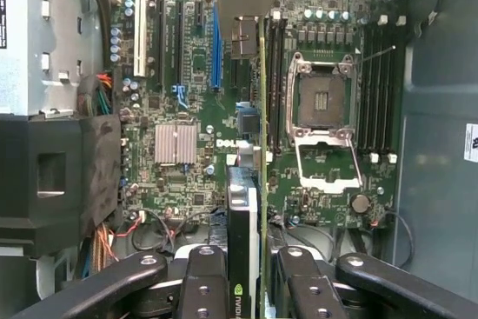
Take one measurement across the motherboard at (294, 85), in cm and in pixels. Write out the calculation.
True size ≈ 31.1 cm
Endpoints: (113, 77), (400, 90)
Apparent size = √((400 - 113)² + (90 - 77)²) = 287 px
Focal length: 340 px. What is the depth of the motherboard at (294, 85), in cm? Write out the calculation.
Depth = focal length · true size / apparent size = 340 · 31.1 / 287 = 36.8 cm
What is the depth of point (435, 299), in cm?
8.0
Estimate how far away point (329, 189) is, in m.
0.328
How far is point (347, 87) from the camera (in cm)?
37.6
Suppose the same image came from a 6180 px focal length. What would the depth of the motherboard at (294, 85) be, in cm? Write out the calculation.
Depth = focal length · true size / apparent size = 6180 · 31.1 / 287 = 669.7 cm
